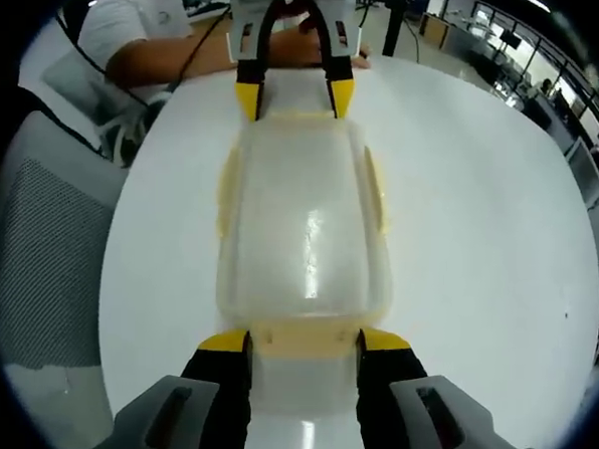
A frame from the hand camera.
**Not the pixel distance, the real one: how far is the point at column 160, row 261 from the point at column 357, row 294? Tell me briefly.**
~0.148 m

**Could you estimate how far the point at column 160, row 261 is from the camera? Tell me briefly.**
It's roughly 0.140 m from the lens.

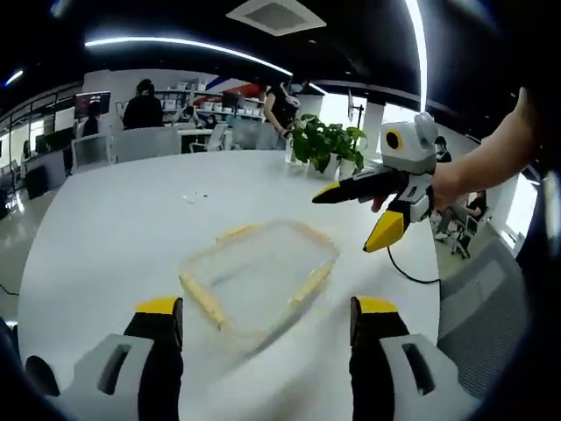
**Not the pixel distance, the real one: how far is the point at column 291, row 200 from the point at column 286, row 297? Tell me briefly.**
~0.336 m

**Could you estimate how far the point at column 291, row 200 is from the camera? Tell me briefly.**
It's roughly 0.526 m from the lens.

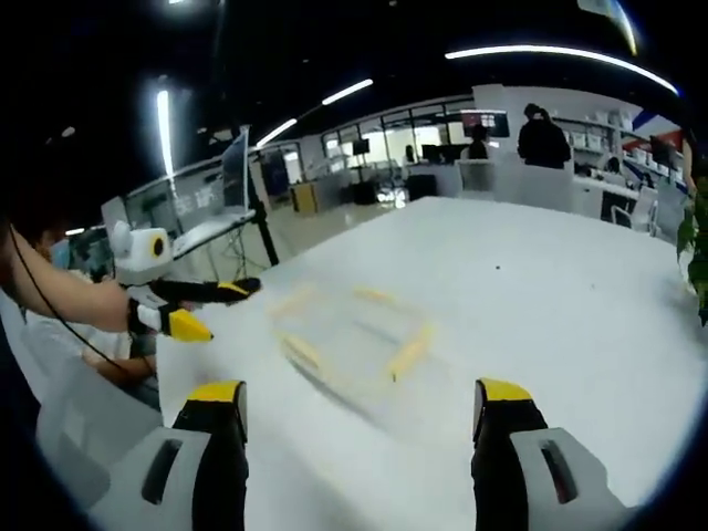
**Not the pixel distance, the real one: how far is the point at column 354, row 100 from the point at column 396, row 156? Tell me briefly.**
~1.786 m

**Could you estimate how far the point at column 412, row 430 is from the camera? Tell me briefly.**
It's roughly 0.181 m from the lens.

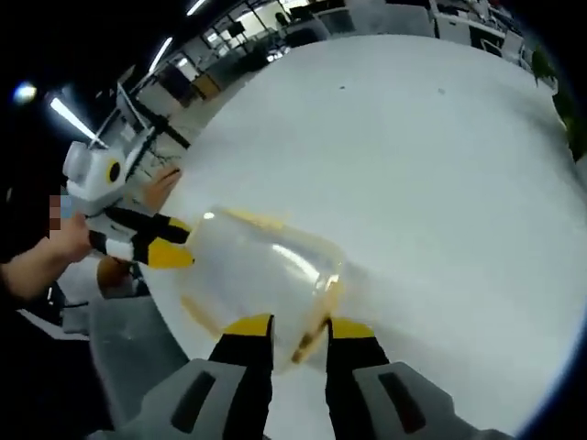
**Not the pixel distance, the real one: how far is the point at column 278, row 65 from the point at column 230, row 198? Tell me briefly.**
~0.701 m

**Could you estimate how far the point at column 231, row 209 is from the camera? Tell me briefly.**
It's roughly 0.309 m from the lens.

